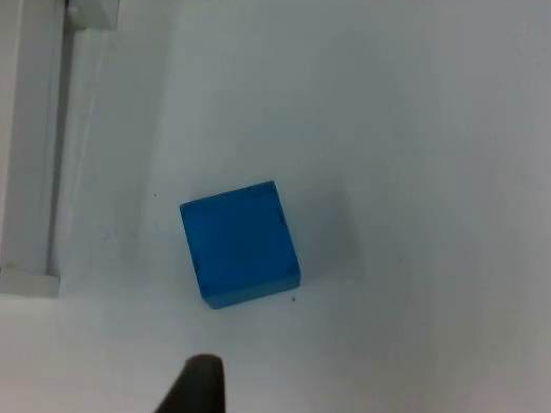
The distance from the camera to the block at column 237, row 242 comes out to 30.7cm.
In this image, the depth of pixel column 73, row 229 is roughly 36.2cm.
From the camera's viewpoint, the farther of pixel column 400, row 270 and pixel column 204, row 395 is pixel column 400, row 270.
The distance from the camera to pixel column 423, row 121 comes out to 37.5cm.
Pixel column 527, row 180 appears at a camera distance of 36.3cm.
Seen from the camera, pixel column 70, row 394 lies at a depth of 33.6cm.
Seen from the camera, pixel column 494, row 318 lies at a depth of 34.2cm.
The distance from the block at column 237, row 242 to pixel column 494, row 318 is 14.3cm.
